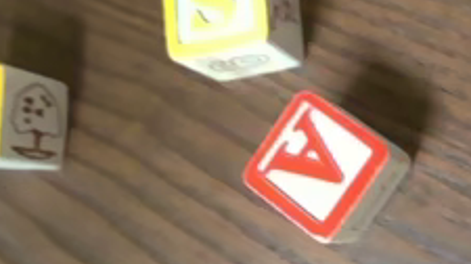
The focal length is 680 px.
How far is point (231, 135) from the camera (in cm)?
21.2
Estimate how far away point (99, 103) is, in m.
0.23
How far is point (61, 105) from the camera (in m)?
0.23
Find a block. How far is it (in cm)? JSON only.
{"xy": [325, 170], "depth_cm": 17.0}
